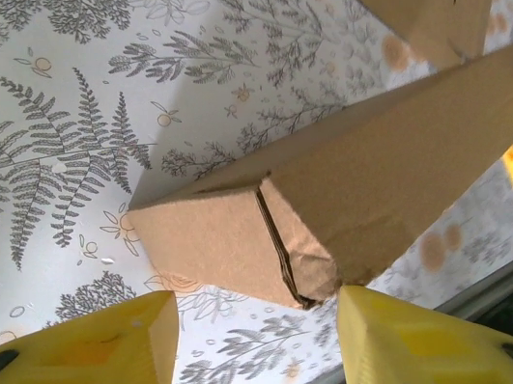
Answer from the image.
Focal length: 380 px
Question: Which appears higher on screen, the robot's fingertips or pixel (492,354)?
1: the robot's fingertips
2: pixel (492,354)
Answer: 1

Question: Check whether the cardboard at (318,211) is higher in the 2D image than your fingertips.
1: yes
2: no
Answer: 1

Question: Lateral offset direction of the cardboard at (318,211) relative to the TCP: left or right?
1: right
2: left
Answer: 1

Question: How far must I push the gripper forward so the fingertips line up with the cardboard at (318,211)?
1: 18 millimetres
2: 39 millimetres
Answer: 1

